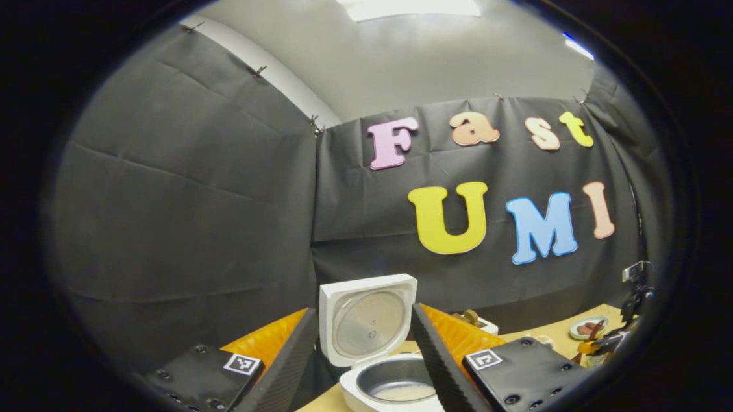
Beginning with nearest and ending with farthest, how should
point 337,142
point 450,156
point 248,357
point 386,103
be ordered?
point 248,357, point 450,156, point 337,142, point 386,103

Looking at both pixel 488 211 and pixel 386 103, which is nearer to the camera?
pixel 488 211

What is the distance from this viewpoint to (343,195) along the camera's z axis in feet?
3.745

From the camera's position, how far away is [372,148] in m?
1.181

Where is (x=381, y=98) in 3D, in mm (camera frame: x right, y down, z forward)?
(222, -1754, 2595)

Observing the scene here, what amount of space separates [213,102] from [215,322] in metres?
0.930

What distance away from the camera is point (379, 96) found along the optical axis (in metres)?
2.558

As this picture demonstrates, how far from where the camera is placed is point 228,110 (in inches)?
25.53

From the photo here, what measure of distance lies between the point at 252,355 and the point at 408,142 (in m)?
1.167

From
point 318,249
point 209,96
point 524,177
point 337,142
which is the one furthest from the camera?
point 337,142

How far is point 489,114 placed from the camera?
91.2 centimetres

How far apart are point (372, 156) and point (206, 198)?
88.7 centimetres

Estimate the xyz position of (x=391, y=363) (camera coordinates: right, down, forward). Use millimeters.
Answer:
(74, 484, 408)

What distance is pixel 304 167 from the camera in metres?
1.211

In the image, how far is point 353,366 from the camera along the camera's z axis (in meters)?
0.380

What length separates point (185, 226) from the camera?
45.2cm

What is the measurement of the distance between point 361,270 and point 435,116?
41.33 inches

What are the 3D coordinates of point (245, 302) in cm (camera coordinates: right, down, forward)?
(-45.8, 40.8, 60.3)

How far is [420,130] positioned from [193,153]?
3.600 feet

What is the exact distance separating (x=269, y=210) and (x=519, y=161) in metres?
1.203

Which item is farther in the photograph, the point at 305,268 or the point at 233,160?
the point at 305,268

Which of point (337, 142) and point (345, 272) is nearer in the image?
point (345, 272)

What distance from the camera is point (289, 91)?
2010mm
